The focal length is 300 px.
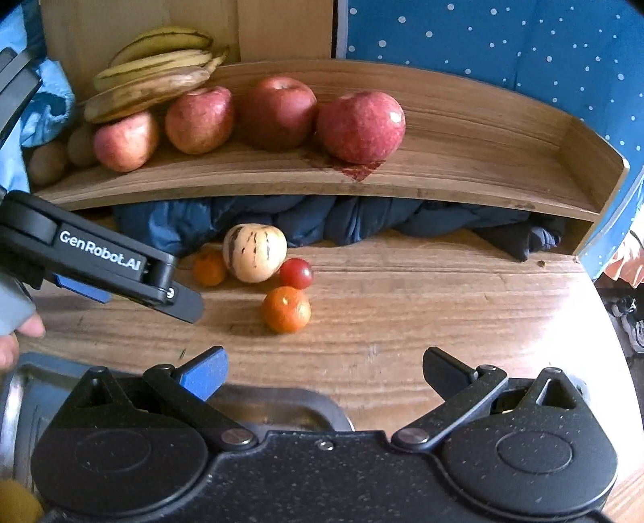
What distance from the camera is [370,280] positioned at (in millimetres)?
240

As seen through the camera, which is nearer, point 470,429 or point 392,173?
point 470,429

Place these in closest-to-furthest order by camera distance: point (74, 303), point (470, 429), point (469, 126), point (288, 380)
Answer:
1. point (470, 429)
2. point (288, 380)
3. point (74, 303)
4. point (469, 126)

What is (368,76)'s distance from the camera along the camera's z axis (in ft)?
0.764

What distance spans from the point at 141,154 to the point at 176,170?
0.039 metres

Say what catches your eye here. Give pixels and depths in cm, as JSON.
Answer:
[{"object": "striped pepino melon", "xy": [255, 252], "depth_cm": 20.3}, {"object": "metal tray", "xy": [281, 409], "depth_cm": 16.5}, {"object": "larger mandarin", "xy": [285, 308], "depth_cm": 19.5}, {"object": "shelf", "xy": [483, 169], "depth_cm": 23.7}, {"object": "wooden table", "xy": [443, 305], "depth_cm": 22.6}, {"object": "small mandarin", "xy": [209, 267], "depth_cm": 21.9}]

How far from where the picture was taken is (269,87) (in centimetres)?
20.2

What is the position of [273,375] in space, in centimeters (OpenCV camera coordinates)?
(-3.4, 6.5, 18.9)

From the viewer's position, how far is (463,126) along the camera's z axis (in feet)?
0.864

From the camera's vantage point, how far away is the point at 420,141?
0.258 meters

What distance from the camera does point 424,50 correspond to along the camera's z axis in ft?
0.698

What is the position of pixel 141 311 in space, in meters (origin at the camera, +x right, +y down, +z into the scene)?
(-0.151, 0.028, 0.213)

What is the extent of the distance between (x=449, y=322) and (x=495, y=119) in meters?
0.225

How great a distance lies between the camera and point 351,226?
24.8cm

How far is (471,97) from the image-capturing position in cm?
23.9

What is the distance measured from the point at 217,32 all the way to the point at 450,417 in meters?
0.329

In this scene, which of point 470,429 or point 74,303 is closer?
point 470,429

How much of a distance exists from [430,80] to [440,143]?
0.066m
